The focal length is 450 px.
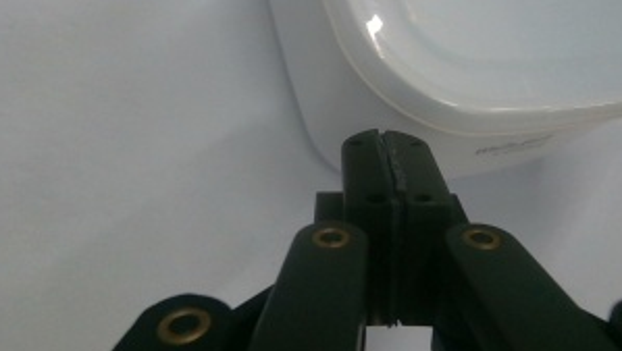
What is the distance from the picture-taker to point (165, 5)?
15.7 centimetres

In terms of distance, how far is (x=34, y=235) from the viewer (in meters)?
0.12

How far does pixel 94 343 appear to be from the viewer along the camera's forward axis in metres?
0.12

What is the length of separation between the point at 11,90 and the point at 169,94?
0.138 feet

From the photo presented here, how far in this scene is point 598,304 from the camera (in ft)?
0.51

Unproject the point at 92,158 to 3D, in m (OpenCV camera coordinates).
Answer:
(-0.061, -0.005, 0.132)

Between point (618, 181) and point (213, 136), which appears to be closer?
point (213, 136)

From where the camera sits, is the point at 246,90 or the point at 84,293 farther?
the point at 246,90

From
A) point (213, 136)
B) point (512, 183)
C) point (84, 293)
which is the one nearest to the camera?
point (84, 293)

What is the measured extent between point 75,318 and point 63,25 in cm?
8.9

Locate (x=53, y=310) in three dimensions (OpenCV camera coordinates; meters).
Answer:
(-0.064, 0.034, 0.116)

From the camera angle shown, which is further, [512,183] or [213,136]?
[512,183]

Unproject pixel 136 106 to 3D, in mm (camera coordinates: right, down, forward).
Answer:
(-53, -21, 141)

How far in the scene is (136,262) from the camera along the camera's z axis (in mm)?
125

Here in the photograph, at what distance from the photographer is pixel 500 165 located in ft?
0.54

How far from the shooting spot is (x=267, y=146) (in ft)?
0.48

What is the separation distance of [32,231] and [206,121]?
0.06 m

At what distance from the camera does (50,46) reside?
0.14 m

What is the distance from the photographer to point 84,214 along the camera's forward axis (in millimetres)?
126

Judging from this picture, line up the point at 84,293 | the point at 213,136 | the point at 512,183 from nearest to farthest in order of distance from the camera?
the point at 84,293, the point at 213,136, the point at 512,183

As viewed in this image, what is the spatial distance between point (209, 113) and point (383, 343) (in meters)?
0.09

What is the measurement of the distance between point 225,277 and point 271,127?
0.05 meters

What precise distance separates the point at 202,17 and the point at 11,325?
10.7cm
